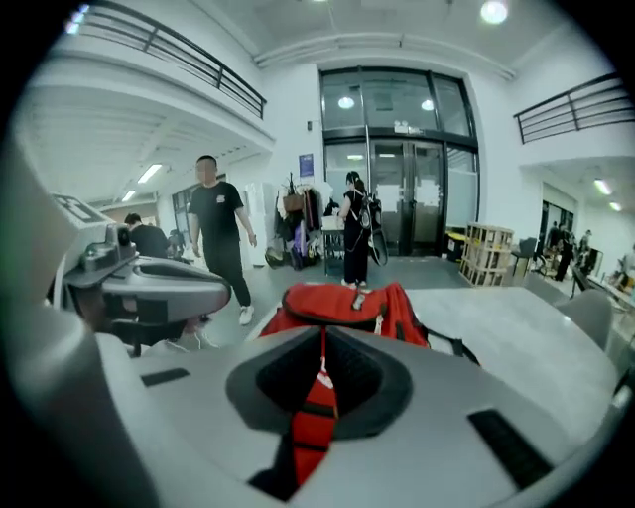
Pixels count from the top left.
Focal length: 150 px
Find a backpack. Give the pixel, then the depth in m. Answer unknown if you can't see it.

(342, 303), 0.3 m

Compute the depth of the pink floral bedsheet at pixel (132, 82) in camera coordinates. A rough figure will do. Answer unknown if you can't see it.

unknown

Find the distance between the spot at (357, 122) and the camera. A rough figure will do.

2.5 m

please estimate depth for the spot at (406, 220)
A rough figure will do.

2.9 m

